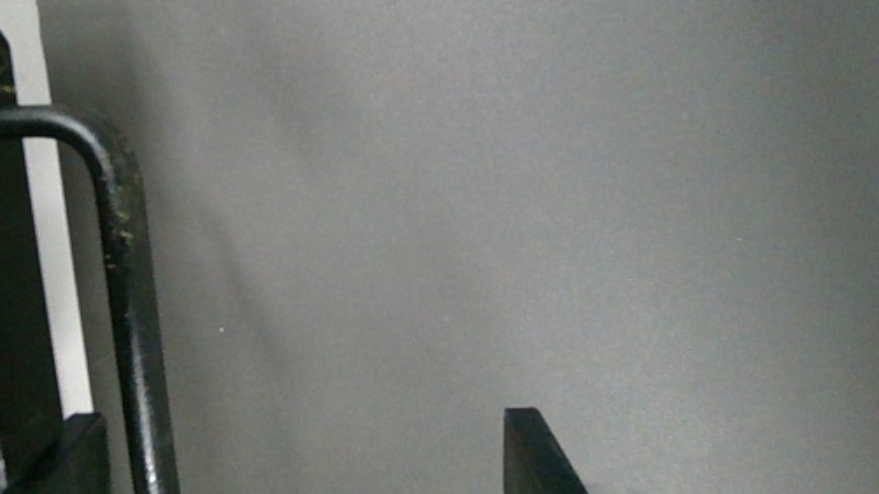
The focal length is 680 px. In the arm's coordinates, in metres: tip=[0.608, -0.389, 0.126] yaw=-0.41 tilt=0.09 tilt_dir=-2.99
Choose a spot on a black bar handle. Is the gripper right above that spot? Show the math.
Black bar handle: at (132, 349)
Going straight down, the gripper lands at: (352, 298)
Error right in the image ≈ -0.034 m
Error up in the image ≈ 0.034 m, after correcting for the viewing angle (in raw pixels, the point is below the landing spot)
Image right, in the arm's axes = (cos(yaw), sin(yaw)) = (cos(-0.41), sin(-0.41)) = (0.917, -0.399)
Image up, in the arm's axes = (-sin(yaw), cos(yaw)) = (0.399, 0.917)
Move = error right × image right + error up × image up = -0.034 × (0.917, -0.399) + 0.034 × (0.399, 0.917) = (-0.018, 0.045) m
Target = tip + move = (0.608, -0.389) + (-0.018, 0.045) = (0.590, -0.344) m
Length of the move = √((-0.018)² + 0.045²) = 0.048 m
Lined up (within 0.02 m)? 0.048 ≥ 0.02, so no
